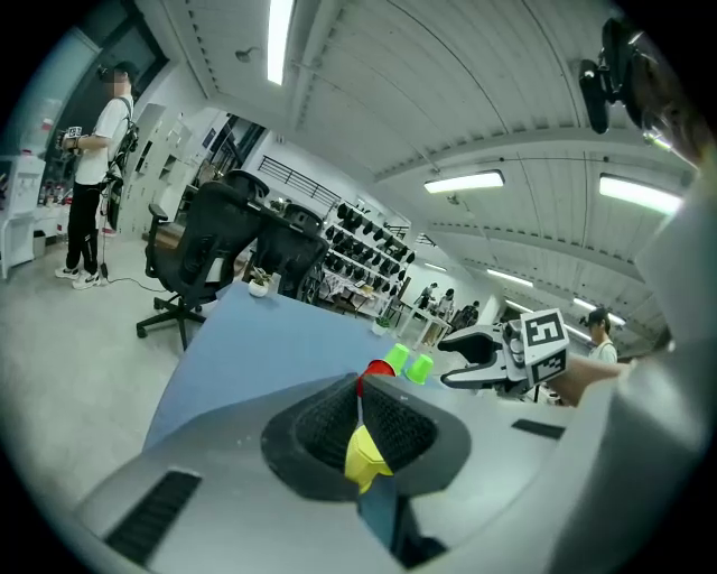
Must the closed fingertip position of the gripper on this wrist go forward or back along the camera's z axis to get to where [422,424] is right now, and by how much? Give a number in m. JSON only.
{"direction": "back", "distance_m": 0.054}

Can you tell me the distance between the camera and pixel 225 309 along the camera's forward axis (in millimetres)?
359

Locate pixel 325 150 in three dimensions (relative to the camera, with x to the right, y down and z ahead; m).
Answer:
(-0.599, -2.748, 2.752)

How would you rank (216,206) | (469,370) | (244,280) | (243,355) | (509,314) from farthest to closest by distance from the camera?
(509,314) → (244,280) → (216,206) → (243,355) → (469,370)

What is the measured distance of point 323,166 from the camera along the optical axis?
19.784 ft

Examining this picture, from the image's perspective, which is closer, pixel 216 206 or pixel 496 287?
pixel 216 206

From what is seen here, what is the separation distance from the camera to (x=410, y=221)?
3.859 meters

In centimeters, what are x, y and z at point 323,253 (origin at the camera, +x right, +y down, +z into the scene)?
(-24.0, -26.6, 121.6)

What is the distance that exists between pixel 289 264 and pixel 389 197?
3.211 m

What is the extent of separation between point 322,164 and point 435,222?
533.8cm

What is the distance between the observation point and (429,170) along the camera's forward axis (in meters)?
2.198

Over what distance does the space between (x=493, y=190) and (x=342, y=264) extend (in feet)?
8.865

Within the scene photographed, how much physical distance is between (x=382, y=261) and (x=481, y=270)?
3.078 m

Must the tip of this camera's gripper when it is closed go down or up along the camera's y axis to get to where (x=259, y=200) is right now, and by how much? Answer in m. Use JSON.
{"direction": "up", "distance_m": 0.509}

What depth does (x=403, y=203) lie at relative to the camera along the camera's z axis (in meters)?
3.611

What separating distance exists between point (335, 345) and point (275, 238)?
3.074 ft

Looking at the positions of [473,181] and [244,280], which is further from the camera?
[473,181]

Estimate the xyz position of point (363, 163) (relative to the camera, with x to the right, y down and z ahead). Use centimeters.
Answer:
(15.4, -255.4, 293.0)

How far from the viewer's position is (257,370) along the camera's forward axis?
25.6 centimetres

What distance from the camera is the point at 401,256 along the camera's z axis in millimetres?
3479

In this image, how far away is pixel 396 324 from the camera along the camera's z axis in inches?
172.43

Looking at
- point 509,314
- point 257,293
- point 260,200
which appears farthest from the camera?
point 509,314

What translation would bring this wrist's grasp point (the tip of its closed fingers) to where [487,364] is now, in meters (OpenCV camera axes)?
(0.189, 0.058, 0.092)

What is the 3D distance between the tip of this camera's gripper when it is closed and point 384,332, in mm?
657

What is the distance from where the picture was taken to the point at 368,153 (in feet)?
8.353

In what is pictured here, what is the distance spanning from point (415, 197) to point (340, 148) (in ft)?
5.995

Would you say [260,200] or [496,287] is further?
[496,287]
